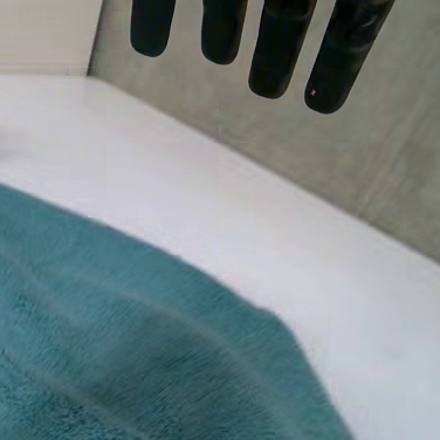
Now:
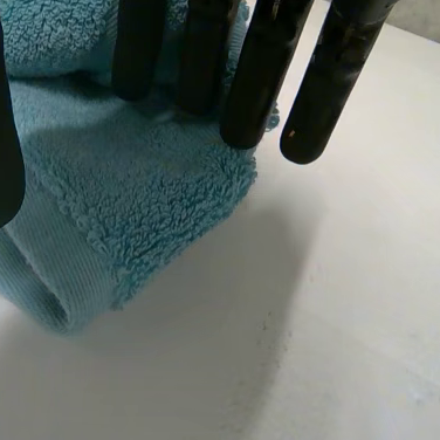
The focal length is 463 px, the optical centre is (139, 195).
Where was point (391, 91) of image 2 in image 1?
out of view
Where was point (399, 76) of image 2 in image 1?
out of view
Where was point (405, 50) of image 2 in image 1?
out of view
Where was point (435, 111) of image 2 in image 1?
out of view
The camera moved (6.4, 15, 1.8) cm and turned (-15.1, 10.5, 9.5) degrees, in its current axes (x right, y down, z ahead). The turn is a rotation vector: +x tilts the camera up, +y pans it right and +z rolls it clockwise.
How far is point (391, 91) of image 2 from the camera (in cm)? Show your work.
Match in image 1: out of view, so can't triangulate
Estimated depth ≈ 43.3 cm
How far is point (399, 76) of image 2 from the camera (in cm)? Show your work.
Match in image 1: out of view, so can't triangulate
Estimated depth ≈ 45.6 cm
